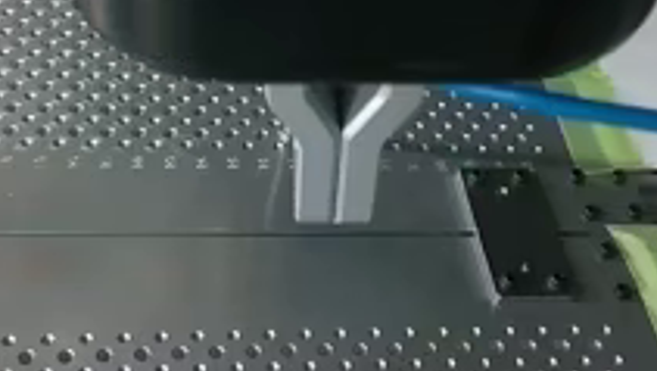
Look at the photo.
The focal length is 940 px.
Out of the point at (x=449, y=204) and the point at (x=163, y=319), the one further from the camera is the point at (x=449, y=204).
From where the picture was taken, the point at (x=88, y=288) is about 522 millimeters away.
From the lens, the point at (x=618, y=266) is about 605 millimeters away.
Seen from the camera, the point at (x=400, y=360) lies at a depth of 533 millimeters.
The point at (x=17, y=307) and the point at (x=45, y=23) differ in depth, and the closer of them is the point at (x=17, y=307).
